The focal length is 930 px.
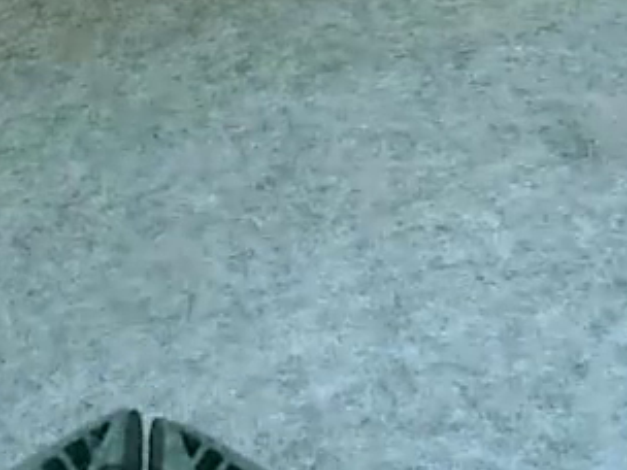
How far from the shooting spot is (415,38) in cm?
33.3

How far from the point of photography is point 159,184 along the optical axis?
0.937ft

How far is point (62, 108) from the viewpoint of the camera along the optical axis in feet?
1.041

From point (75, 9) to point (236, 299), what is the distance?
0.171 metres

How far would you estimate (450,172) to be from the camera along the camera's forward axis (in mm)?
283

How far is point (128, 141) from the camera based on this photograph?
0.990ft

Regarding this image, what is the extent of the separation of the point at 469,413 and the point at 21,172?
0.529 ft

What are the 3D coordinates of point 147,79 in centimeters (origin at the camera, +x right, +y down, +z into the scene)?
(-5.9, -5.5, 32.5)

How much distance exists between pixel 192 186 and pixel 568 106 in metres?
0.119

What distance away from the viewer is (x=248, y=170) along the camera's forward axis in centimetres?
28.8

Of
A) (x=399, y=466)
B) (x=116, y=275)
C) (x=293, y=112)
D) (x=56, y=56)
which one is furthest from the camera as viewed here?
(x=56, y=56)

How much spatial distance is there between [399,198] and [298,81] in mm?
68

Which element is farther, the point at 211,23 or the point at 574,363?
the point at 211,23

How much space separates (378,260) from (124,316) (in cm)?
7.1

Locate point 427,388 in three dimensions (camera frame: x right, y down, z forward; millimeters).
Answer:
(27, 37, 227)

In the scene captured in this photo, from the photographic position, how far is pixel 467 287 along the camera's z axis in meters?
0.250

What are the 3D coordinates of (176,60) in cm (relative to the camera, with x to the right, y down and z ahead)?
(-4.9, -6.3, 33.3)

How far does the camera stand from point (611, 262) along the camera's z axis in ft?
0.833

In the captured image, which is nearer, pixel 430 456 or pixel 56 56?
pixel 430 456

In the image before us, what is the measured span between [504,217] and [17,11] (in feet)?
0.701

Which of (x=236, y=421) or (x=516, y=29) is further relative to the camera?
(x=516, y=29)

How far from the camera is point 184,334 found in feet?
0.795

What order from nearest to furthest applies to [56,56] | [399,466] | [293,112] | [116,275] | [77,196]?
[399,466], [116,275], [77,196], [293,112], [56,56]
